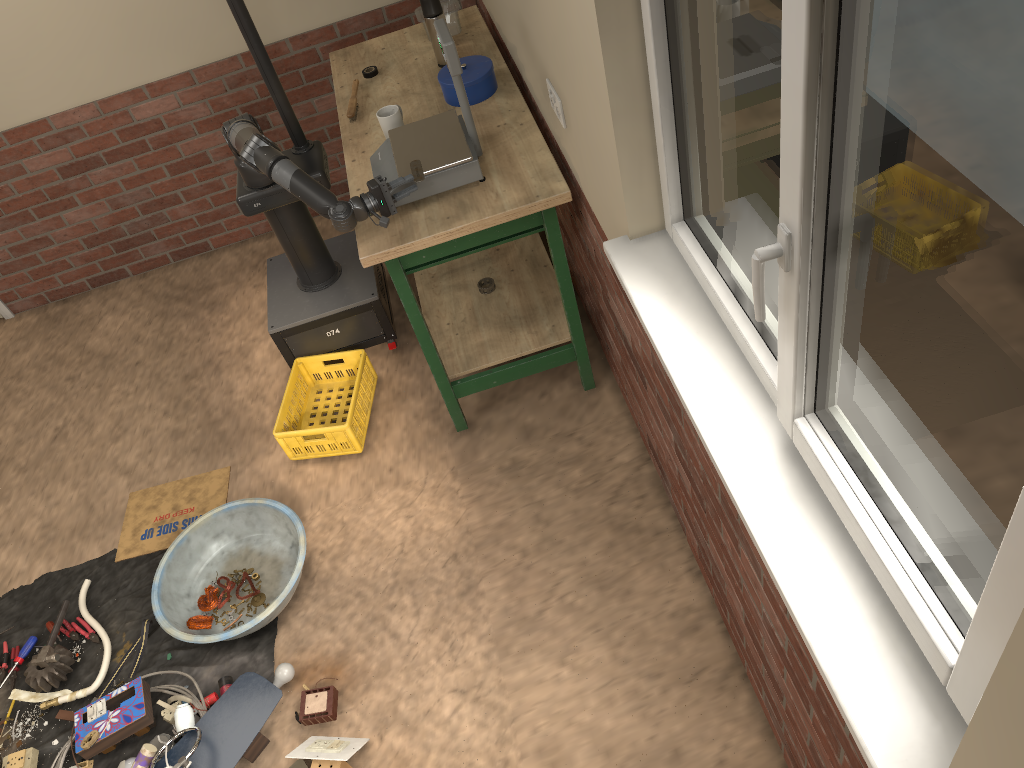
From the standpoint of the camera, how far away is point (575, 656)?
2414 mm

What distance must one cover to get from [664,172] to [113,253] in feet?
11.20

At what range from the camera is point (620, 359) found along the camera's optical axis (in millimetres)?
2791

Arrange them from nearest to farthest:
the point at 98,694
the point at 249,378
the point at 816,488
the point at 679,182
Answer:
the point at 816,488, the point at 679,182, the point at 98,694, the point at 249,378

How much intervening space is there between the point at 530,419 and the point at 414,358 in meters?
0.64

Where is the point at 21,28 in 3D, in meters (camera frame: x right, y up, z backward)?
(-2.031, 1.472, -3.431)

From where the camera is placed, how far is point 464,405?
3.18m

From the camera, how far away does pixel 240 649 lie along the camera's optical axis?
2.68m

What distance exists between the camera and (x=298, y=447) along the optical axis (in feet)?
10.54

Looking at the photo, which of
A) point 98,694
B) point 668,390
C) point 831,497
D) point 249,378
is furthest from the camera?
point 249,378

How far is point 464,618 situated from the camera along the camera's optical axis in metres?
2.57

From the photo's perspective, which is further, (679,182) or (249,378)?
(249,378)

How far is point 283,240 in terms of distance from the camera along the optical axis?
3222mm

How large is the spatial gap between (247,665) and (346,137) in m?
1.81

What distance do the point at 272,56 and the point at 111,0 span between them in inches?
26.07

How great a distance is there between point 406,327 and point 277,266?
0.61 metres

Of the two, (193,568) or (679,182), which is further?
(193,568)

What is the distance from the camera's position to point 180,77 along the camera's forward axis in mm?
3701

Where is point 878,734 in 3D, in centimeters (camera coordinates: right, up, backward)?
(49.0, -46.8, -110.7)

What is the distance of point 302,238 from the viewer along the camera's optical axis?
3.22 metres

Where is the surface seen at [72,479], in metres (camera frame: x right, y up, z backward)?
(-1.805, -0.392, -3.403)

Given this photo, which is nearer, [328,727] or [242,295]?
[328,727]

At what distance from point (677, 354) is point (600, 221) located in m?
0.72
